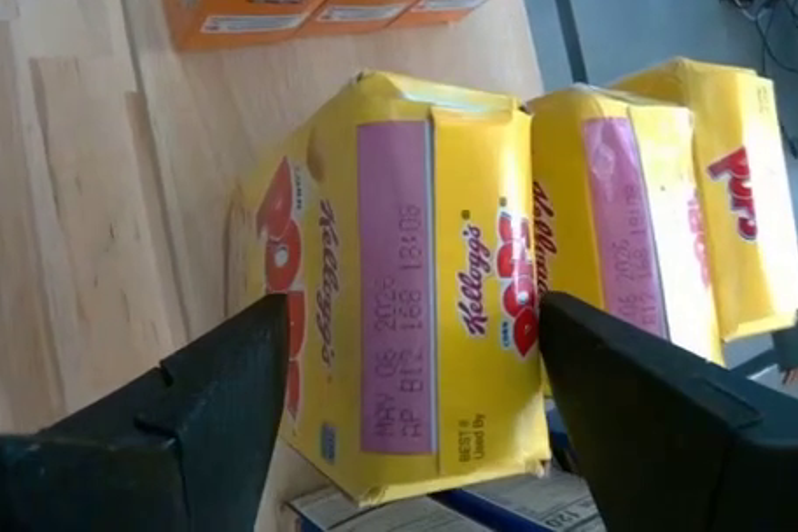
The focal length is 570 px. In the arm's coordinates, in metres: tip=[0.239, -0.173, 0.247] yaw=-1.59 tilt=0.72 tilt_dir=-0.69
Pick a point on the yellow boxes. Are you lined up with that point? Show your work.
Yellow boxes: pixel (412, 296)
Spot straight below the gripper: (423, 314)
Error right in the picture ≈ -0.010 m
Error up in the picture ≈ 0.003 m
Picture right, in the arm's axes = (cos(yaw), sin(yaw)) = (cos(-1.59), sin(-1.59)) = (-0.019, -1.000)
Picture up, in the arm's axes = (-sin(yaw), cos(yaw)) = (1.000, -0.019)
Move = error right · picture right + error up · picture up = -0.010 · (-0.019, -1.000) + 0.003 · (1.000, -0.019) = (0.003, 0.010) m
Goal = tip + move = (0.239, -0.173) + (0.003, 0.010) = (0.242, -0.163) m
Distance to move = √(0.003² + 0.010²) = 0.010 m
Lined up (within 0.02 m)? 0.010 < 0.02, so yes
